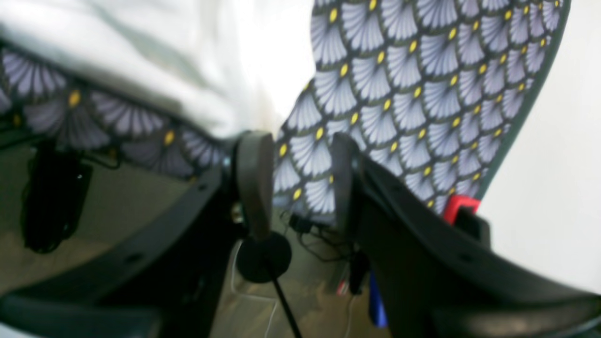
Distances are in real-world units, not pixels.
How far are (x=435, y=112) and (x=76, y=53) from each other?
0.204 metres

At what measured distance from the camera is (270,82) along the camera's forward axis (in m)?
0.140

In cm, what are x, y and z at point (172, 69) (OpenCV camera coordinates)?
(-5.9, -4.6, 11.7)

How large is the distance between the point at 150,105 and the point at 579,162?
1.335 feet

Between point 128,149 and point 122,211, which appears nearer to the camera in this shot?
point 128,149

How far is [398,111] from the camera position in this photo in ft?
0.576

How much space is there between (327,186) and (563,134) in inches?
10.15

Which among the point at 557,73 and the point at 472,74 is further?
the point at 557,73

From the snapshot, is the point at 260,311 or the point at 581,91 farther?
the point at 260,311

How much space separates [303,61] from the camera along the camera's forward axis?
14.4 cm

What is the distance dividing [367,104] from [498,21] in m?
0.117

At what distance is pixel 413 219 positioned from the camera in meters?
0.068

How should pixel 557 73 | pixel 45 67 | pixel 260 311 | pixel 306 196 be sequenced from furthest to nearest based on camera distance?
pixel 260 311 > pixel 557 73 > pixel 306 196 > pixel 45 67

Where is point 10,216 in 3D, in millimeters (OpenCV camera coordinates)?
(-785, 127, 680)

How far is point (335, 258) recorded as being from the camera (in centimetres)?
109.1

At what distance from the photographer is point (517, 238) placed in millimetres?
267

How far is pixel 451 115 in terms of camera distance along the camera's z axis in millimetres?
188

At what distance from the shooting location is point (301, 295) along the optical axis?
108.0 centimetres

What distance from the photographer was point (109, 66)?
107 millimetres

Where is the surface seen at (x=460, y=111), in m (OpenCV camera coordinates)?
(0.118, -0.042, 0.189)

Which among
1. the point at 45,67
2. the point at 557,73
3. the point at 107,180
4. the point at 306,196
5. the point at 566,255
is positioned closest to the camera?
the point at 45,67

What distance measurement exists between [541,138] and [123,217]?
950 mm

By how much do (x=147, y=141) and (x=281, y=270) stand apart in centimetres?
96.9
